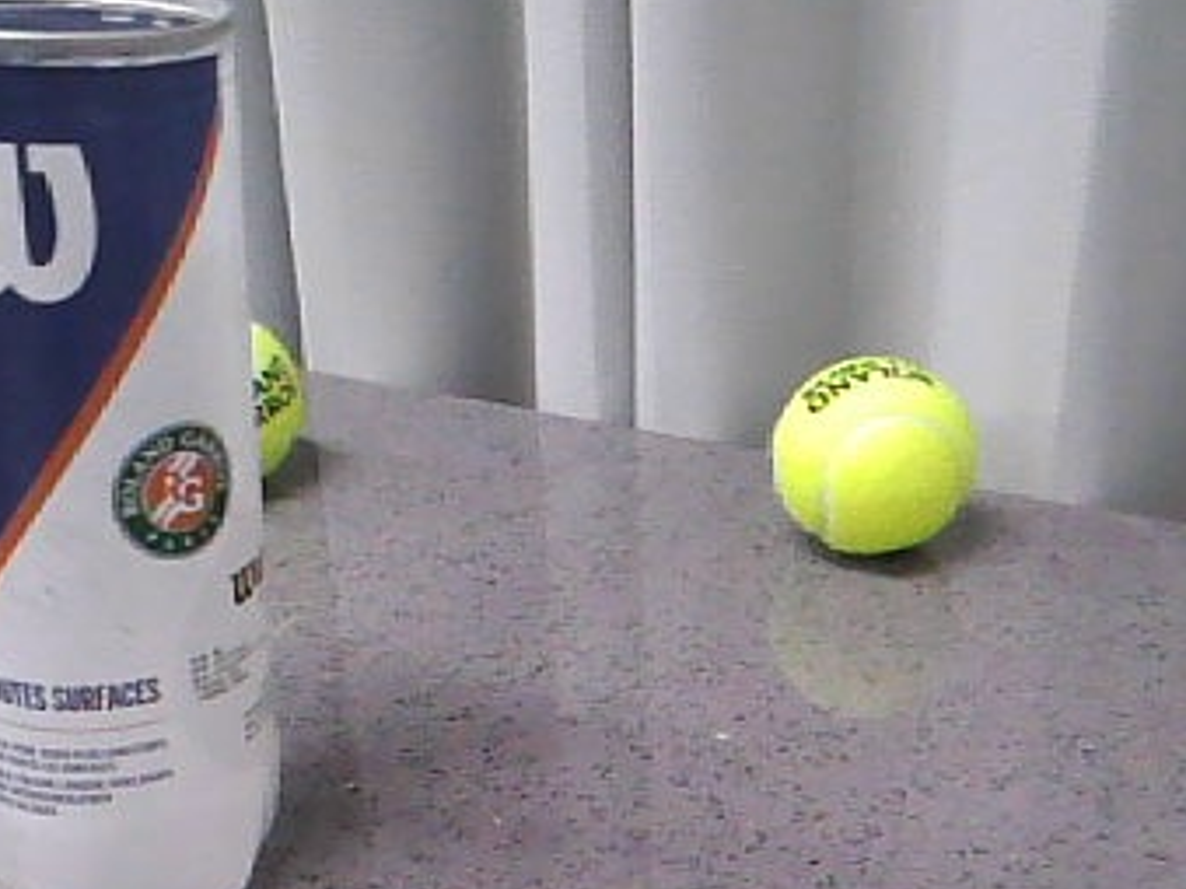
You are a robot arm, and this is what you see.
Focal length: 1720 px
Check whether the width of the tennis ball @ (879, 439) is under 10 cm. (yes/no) yes
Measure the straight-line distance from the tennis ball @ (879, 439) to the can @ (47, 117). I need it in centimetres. 31.5
